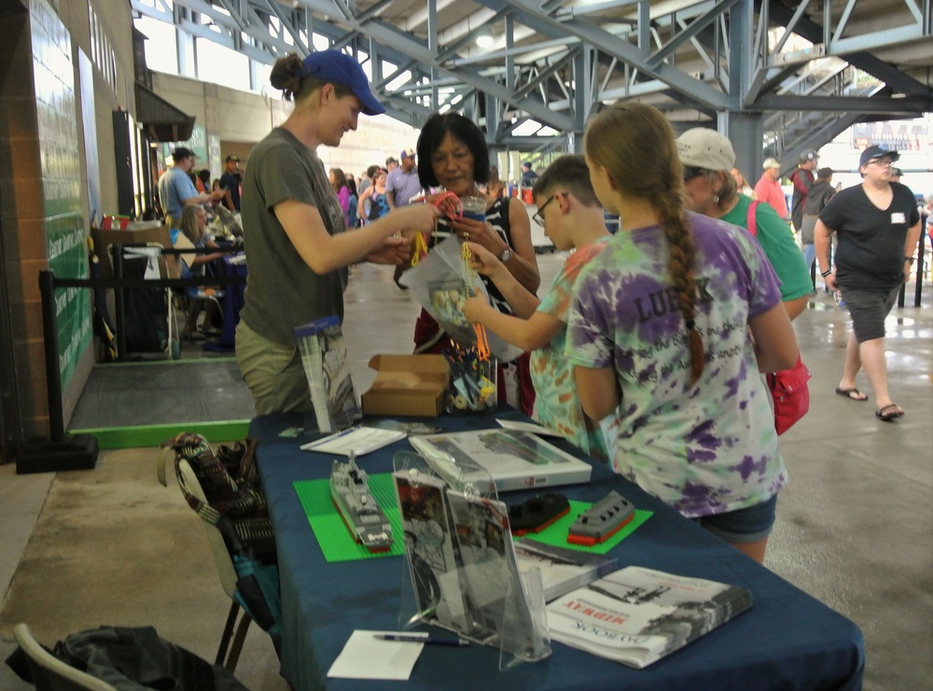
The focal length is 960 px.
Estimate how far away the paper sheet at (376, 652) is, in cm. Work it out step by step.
Edge pixels: (327, 676), (427, 633)
Real size ~ 14.9 cm
Size in pixels = sqrt((427 - 327)**2 + (676 - 633)**2) = 109 px
Depth = focal length * real size / size in pixels = 960 * 14.9 / 109 = 131.2 cm
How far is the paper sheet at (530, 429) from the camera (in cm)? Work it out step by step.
Edge pixels: (496, 421), (562, 434)
Real size ~ 16.5 cm
Size in pixels = sqrt((562 - 496)**2 + (434 - 421)**2) = 67 px
Depth = focal length * real size / size in pixels = 960 * 16.5 / 67 = 236.4 cm
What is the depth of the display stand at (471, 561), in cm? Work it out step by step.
Edge pixels: (395, 454), (545, 658)
Real size ~ 35.5 cm
Size in pixels = sqrt((545 - 395)**2 + (658 - 454)**2) = 253 px
Depth = focal length * real size / size in pixels = 960 * 35.5 / 253 = 134.7 cm
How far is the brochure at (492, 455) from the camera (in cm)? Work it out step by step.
Edge pixels: (409, 438), (590, 478)
Real size ~ 39.2 cm
Size in pixels = sqrt((590 - 409)**2 + (478 - 438)**2) = 185 px
Depth = focal length * real size / size in pixels = 960 * 39.2 / 185 = 203.4 cm
